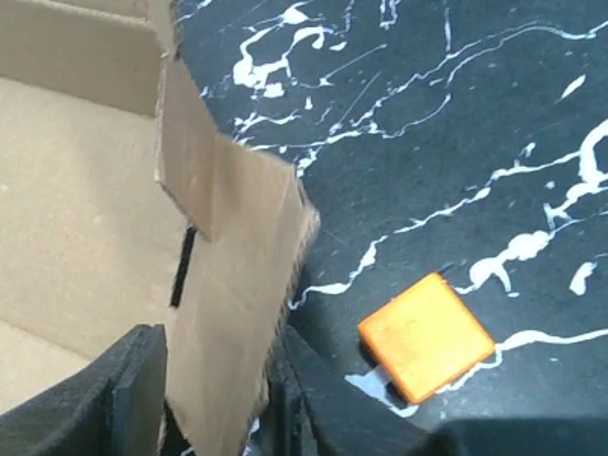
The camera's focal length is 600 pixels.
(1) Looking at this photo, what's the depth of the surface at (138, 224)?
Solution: 7.8 inches.
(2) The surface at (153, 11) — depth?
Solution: 5.7 inches.
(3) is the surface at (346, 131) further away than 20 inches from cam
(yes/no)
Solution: No.
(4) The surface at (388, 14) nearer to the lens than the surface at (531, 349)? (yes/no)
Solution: No.
